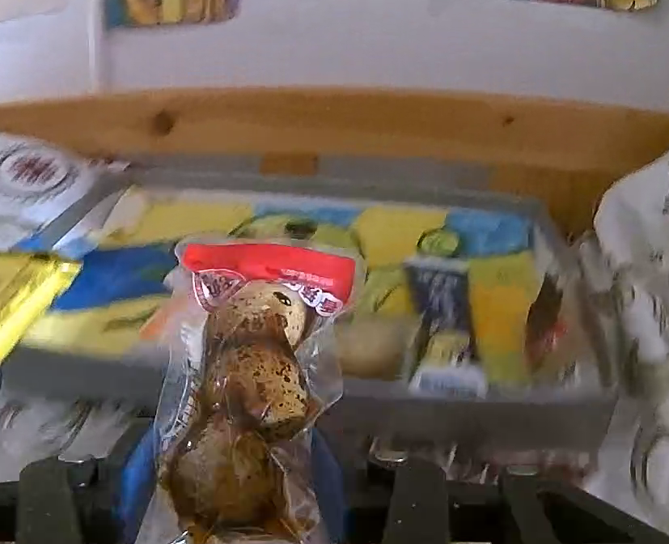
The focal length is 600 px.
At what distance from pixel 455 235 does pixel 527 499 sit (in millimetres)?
389

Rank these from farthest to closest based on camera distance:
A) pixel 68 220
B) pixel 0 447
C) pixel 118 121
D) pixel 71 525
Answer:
pixel 118 121 > pixel 68 220 > pixel 0 447 > pixel 71 525

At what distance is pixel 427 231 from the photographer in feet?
1.531

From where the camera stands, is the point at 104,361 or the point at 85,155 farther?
the point at 85,155

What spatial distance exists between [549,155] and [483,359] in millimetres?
218

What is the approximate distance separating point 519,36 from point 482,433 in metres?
0.376

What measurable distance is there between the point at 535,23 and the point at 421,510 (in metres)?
0.509

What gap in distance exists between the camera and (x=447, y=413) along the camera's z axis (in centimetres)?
25.7

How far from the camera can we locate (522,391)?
0.831ft

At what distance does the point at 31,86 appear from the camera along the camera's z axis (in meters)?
0.559

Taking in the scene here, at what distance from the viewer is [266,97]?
474 mm

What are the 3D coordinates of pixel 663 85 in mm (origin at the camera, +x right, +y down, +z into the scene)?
(312, -170, 484)

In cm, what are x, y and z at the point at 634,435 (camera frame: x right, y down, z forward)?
(14.1, 7.2, 24.7)

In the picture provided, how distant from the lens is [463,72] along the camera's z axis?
0.511 metres

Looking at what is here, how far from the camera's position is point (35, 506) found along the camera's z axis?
0.236ft

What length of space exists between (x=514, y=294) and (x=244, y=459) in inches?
11.91

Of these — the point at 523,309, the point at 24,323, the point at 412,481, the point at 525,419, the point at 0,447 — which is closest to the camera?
the point at 412,481

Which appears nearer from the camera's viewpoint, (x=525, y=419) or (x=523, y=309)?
(x=525, y=419)

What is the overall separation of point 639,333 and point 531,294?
117 millimetres

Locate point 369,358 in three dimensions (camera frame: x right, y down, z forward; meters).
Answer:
(0.017, 0.041, 0.292)

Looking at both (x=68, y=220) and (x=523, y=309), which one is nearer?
(x=523, y=309)

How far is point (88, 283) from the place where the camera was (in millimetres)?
392

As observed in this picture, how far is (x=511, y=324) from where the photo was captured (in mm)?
353
